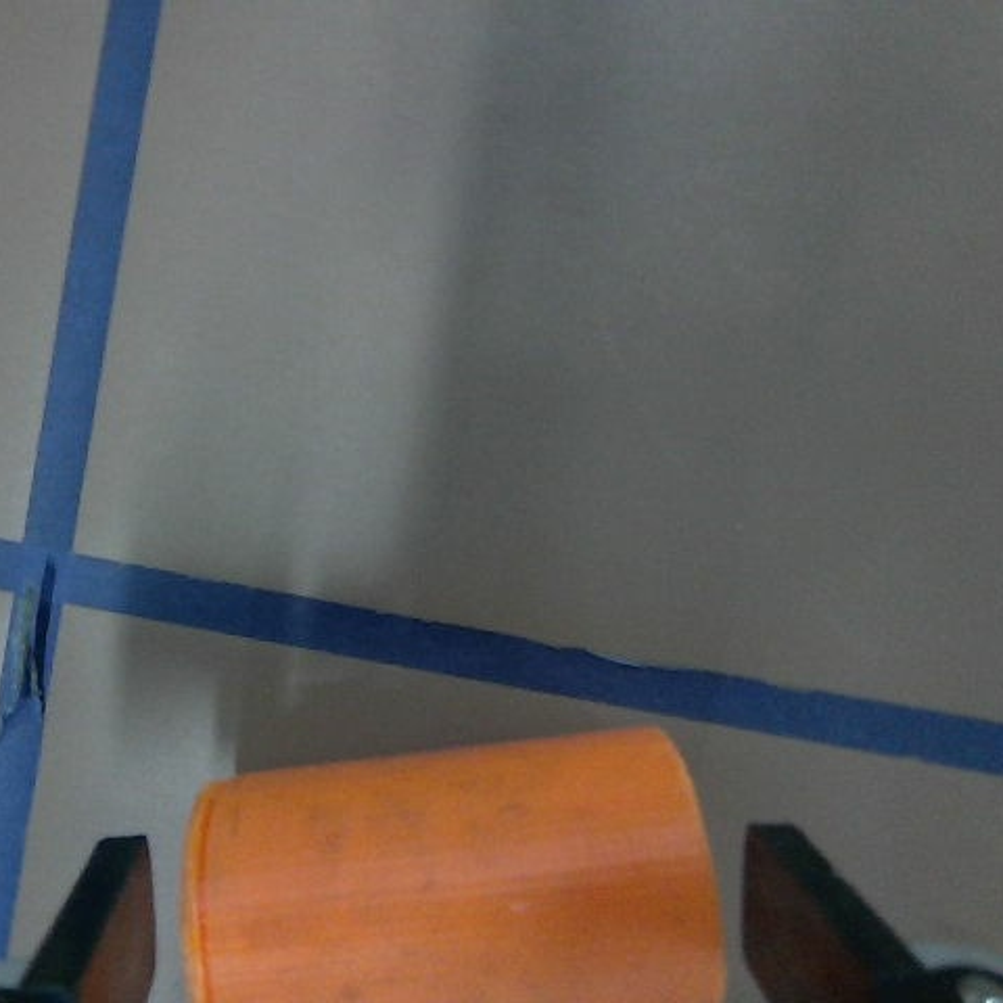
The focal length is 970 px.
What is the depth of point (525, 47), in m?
0.179
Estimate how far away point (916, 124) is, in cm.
17.7
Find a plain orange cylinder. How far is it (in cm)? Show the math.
Location: (538, 872)
Endpoints: (184, 866), (711, 866)
Size in the image = 711 - 184 = 527 px
Physical size ≈ 7.9 cm
Depth = focal length * physical size / size in the image = 970 * 7.9 / 527 = 14.5 cm
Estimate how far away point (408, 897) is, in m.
0.144
